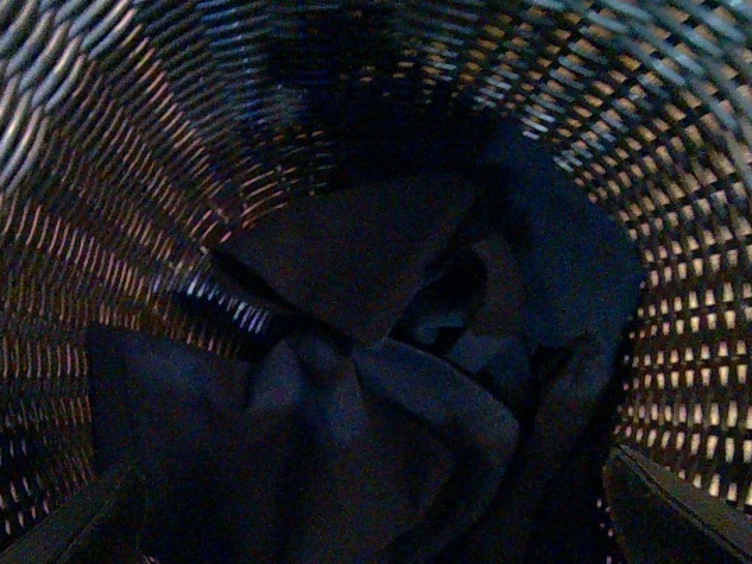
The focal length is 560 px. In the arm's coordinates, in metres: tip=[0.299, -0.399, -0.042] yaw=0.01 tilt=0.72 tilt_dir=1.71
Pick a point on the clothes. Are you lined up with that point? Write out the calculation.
Clothes: pixel (359, 418)
Spot straight below the gripper: (369, 450)
Error right in the image ≈ -0.005 m
Error up in the image ≈ 0.016 m
Image right, in the arm's axes = (cos(yaw), sin(yaw)) = (cos(0.01), sin(0.01)) = (1.000, 0.010)
Image up, in the arm's axes = (-sin(yaw), cos(yaw)) = (-0.010, 1.000)
Move = error right * image right + error up * image up = -0.005 * (1.000, 0.010) + 0.016 * (-0.010, 1.000) = (-0.005, 0.016) m
Target = tip + move = (0.299, -0.399) + (-0.005, 0.016) = (0.294, -0.383) m
Length of the move = sqrt((-0.005)^2 + 0.016^2) = 0.017 m
Lined up (within 0.02 m)? 0.017 < 0.02, so yes
